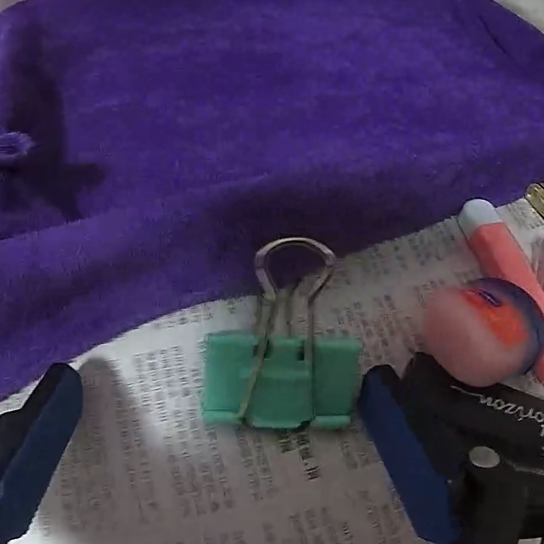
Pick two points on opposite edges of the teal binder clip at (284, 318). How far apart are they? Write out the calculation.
Physical span ≈ 5.6 cm
Opposite edges: (278, 429), (290, 237)
Apparent span = √((290 - 278)² + (429 - 237)²) = 192 px
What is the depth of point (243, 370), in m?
0.108
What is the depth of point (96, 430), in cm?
11.2
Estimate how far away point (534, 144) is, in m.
0.134
